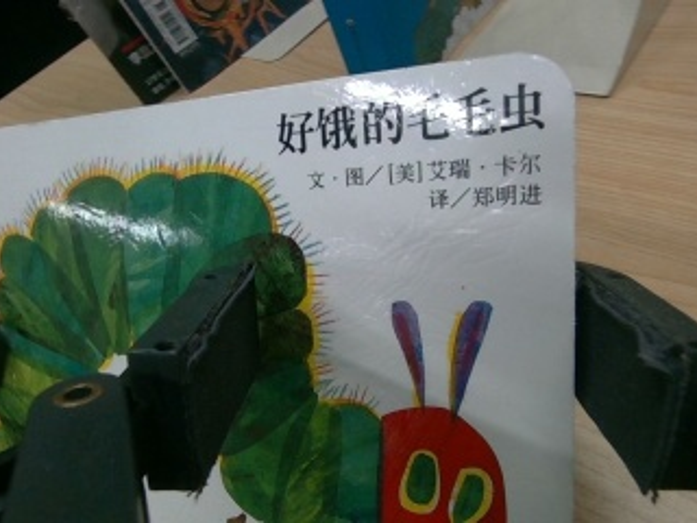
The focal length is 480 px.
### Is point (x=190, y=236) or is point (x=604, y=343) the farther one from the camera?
point (x=190, y=236)

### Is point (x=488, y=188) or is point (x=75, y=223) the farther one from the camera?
point (x=75, y=223)

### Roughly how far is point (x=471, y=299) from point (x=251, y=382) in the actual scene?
42 millimetres

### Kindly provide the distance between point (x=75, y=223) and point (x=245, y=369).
53 millimetres

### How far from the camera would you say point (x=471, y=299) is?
79 millimetres

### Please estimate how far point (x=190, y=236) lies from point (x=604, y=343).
76 millimetres

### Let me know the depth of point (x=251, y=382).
87 millimetres

